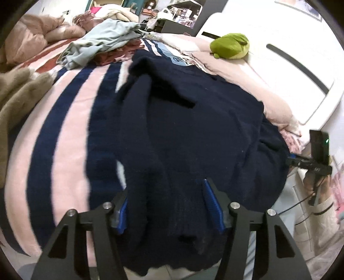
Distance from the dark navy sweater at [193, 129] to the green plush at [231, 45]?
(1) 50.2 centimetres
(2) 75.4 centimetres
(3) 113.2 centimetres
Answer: 2
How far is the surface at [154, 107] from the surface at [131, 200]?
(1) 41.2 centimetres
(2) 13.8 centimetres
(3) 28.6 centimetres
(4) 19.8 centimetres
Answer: 2
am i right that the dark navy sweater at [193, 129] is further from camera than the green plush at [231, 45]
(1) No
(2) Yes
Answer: 1
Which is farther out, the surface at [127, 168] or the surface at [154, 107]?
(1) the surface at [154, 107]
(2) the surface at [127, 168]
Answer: 1
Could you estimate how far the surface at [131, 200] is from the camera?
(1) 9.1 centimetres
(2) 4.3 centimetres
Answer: 1
